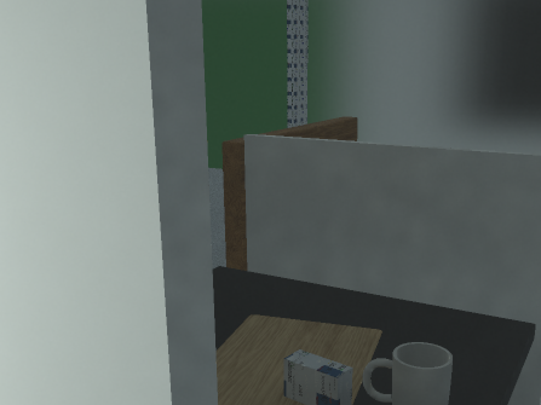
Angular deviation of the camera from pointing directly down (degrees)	77°
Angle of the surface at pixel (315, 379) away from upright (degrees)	0°
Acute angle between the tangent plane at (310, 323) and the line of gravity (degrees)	90°
